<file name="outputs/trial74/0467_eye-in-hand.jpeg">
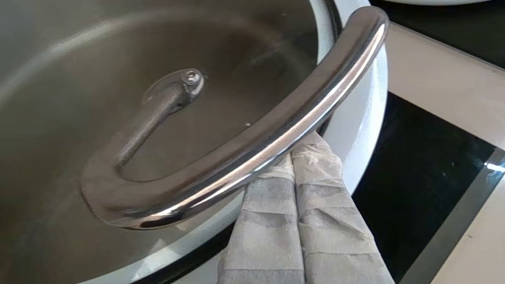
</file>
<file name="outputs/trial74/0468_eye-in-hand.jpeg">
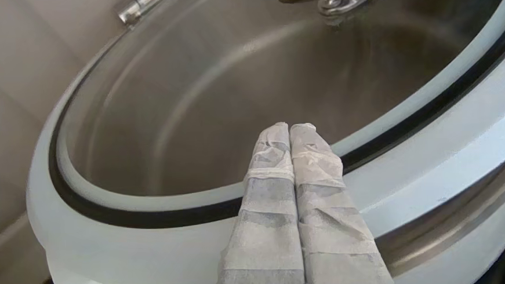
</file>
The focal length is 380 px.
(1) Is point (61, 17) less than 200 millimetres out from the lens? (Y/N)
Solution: N.
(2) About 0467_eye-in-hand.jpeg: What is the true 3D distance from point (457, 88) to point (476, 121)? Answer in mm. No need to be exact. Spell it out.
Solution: Forty-one millimetres.
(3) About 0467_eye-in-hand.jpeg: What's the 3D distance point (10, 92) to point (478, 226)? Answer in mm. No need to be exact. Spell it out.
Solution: Three hundred eighty-four millimetres.
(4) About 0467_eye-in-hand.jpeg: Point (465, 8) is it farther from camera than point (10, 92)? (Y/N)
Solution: Y.
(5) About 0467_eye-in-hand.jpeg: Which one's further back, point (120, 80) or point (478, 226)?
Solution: Point (120, 80).
